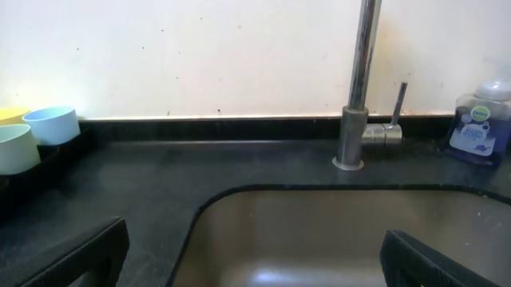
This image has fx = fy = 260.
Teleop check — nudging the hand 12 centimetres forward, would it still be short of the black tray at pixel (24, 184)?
yes
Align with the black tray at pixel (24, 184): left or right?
left
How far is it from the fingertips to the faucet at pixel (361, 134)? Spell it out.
thirty-three centimetres
